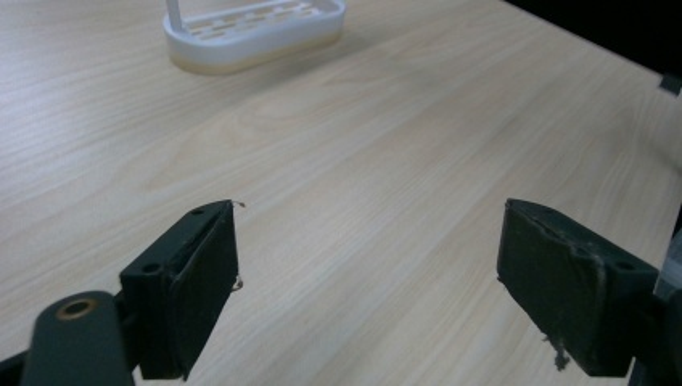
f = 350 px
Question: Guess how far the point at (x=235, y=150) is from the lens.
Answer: 22.2 centimeters or so.

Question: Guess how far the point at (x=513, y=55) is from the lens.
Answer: 37.9 centimeters or so.

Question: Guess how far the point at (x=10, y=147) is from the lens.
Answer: 19.4 centimeters or so.

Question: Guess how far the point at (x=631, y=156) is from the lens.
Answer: 29.4 centimeters or so.

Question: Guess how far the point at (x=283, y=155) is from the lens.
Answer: 22.6 centimeters or so.

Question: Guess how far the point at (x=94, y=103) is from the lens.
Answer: 22.6 centimeters or so.

